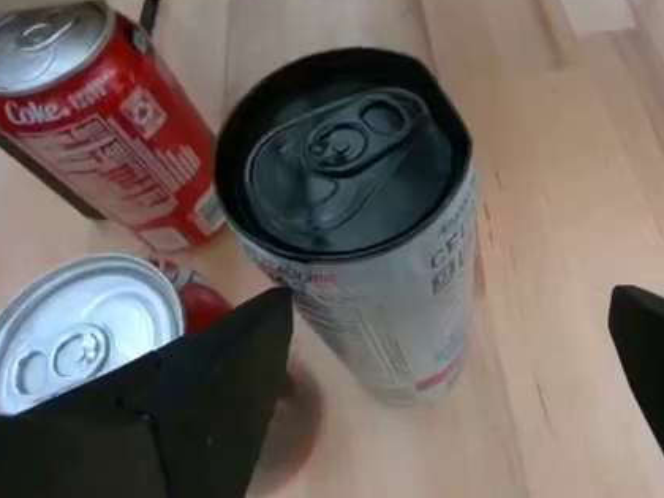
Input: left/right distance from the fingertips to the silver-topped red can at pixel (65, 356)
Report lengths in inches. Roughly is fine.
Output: 4 inches left, approximately.
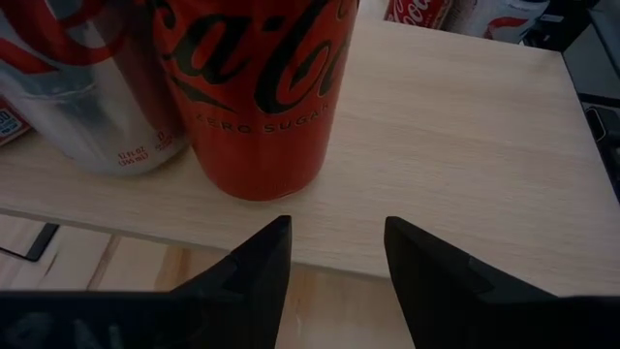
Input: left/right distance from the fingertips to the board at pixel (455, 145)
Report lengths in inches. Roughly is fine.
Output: 3 inches right, approximately.
